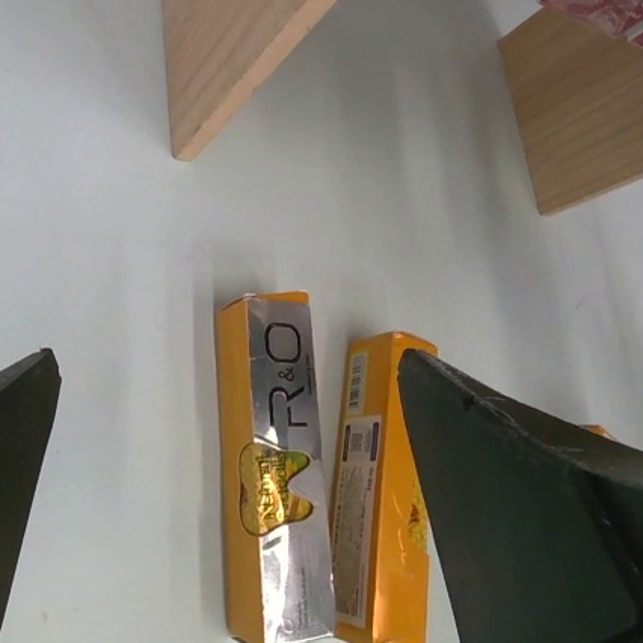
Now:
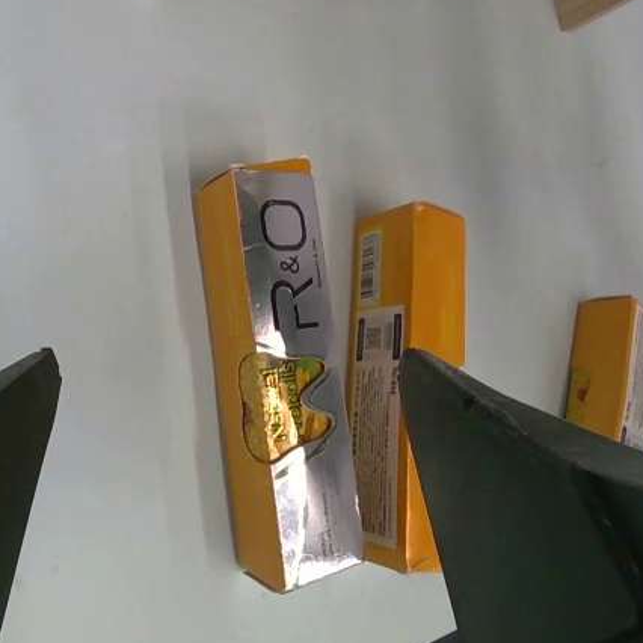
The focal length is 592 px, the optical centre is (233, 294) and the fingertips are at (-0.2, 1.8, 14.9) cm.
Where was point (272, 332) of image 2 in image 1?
[268, 428]
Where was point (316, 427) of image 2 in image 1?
[299, 511]
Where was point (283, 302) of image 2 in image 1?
[278, 404]
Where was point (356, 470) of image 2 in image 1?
[335, 554]
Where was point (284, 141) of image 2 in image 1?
[293, 278]
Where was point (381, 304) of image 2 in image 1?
[363, 413]
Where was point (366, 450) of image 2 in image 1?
[344, 539]
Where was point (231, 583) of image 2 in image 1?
out of view
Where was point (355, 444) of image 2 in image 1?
[337, 533]
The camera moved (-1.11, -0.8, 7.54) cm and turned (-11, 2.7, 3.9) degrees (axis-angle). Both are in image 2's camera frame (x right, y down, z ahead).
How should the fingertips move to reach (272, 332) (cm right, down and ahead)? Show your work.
Same point in image 1: (268, 428)
Lens distortion: small
With the camera's turn undone = (268, 428) rotated by (11, -2.7, -3.9) degrees = (244, 310)
Parallax in x = 244 - 272 = -28 px
Pixels from centre = 244 - 233 = 11 px
Depth = (focal length * move right - pixels from centre * move ahead) / parallax = (592 * (-1.11) - 11 * 7.54) / (-28) = (-657.12 - 82.94) / (-28) = -740.06 / (-28) = 26.4 cm
Right of the camera = (x - centre x) * depth / focal length = (272 - 233) * 26.4 / 592 = 1.7 cm
Down from the camera = (y - centre y) * depth / focal length = (332 - 294) * 26.4 / 592 = 1.7 cm
From the fingertips = (right, down, depth) - fingertips = (1.7, 1.7, 26.4) - (-0.2, 1.8, 14.9) = (1.9, -0.1, 11.5) cm
Between the fingers? no
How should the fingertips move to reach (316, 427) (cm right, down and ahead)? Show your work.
Same point in image 1: (299, 511)
Lens distortion: small
With the camera's turn undone = (299, 511) rotated by (11, -2.7, -3.9) degrees = (278, 385)
Parallax in y = 385 - 427 = -42 px
Pixels from centre = 385 - 294 = 91 px
Depth = (focal length * move down - pixels from centre * move ahead) / parallax = (592 * (-0.8) - 91 * 7.54) / (-42) = (-473.6 - 686.14) / (-42) = -1159.74 / (-42) = 27.6 cm
Right of the camera = (x - centre x) * depth / focal length = (316 - 233) * 27.6 / 592 = 3.9 cm
Down from the camera = (y - centre y) * depth / focal length = (427 - 294) * 27.6 / 592 = 6.2 cm
From the fingertips = (right, down, depth) - fingertips = (3.9, 6.2, 27.6) - (-0.2, 1.8, 14.9) = (4.1, 4.4, 12.7) cm
Between the fingers? no
